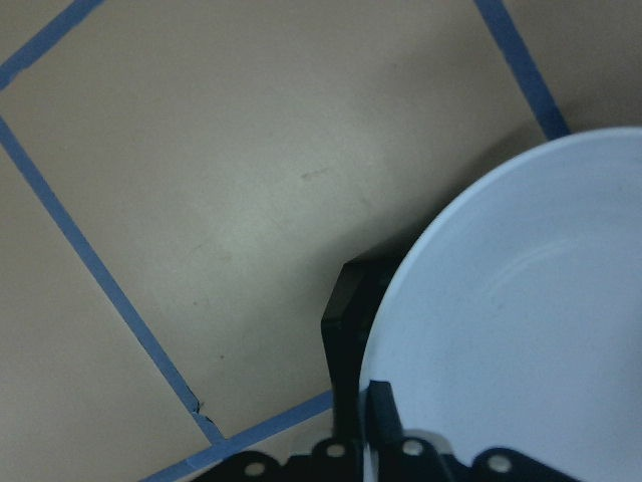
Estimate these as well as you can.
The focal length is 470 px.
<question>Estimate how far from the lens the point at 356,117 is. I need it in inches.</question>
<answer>8.6 in</answer>
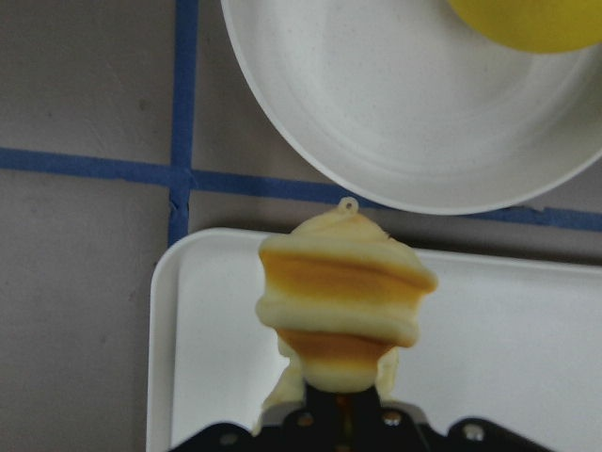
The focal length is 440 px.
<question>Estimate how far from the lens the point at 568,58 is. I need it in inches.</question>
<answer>8.0 in</answer>
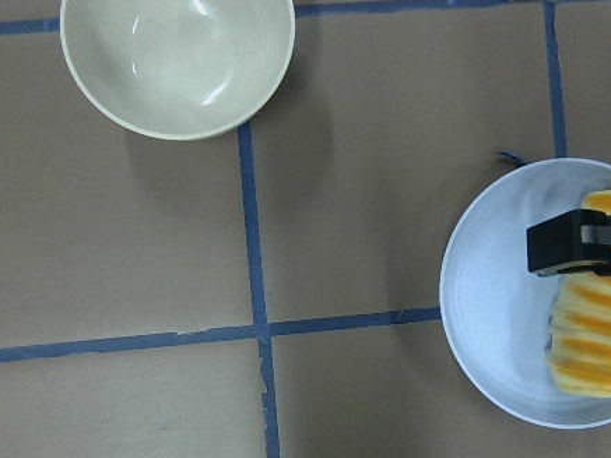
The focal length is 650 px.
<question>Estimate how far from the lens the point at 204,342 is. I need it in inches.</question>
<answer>19.1 in</answer>
